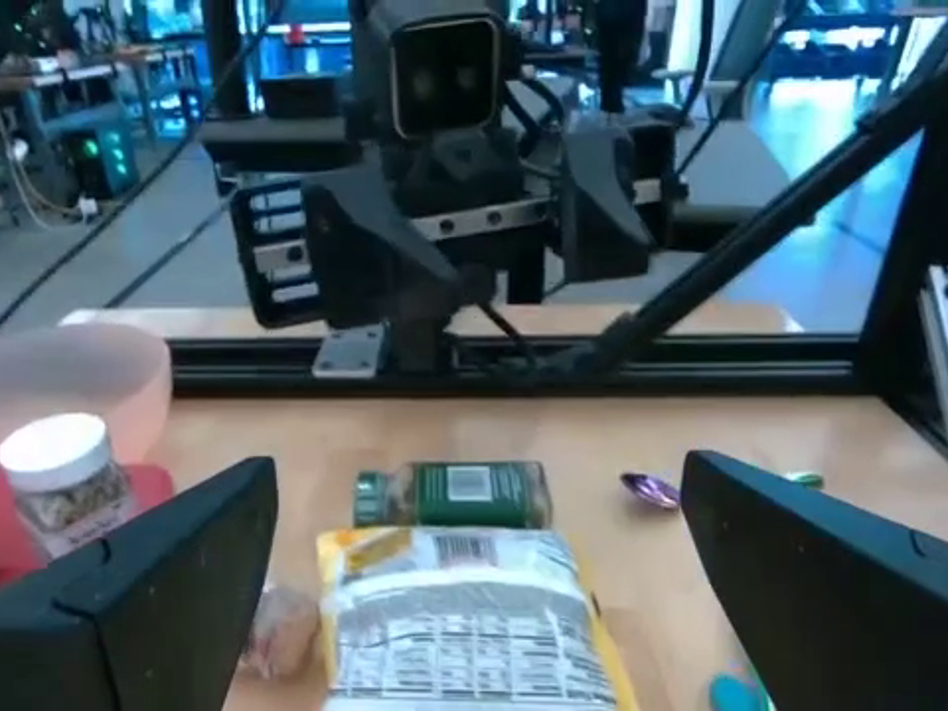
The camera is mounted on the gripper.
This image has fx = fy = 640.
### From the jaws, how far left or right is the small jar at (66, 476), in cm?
left: 16.3 cm

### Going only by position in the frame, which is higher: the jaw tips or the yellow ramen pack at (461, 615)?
the jaw tips

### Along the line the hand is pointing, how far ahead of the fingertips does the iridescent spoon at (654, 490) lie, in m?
0.245 m

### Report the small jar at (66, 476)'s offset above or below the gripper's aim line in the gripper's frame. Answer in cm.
down: 8.7 cm

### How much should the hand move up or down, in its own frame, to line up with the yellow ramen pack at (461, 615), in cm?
down: 13.9 cm

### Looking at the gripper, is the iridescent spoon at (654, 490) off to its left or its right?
right

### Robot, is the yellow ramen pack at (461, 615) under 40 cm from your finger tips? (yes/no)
yes

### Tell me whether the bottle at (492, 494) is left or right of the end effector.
right

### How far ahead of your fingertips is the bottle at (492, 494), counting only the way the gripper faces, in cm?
20.3 cm

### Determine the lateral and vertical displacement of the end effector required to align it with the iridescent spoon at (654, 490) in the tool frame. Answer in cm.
right: 13.5 cm, then down: 15.3 cm

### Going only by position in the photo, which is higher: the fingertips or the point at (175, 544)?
the fingertips

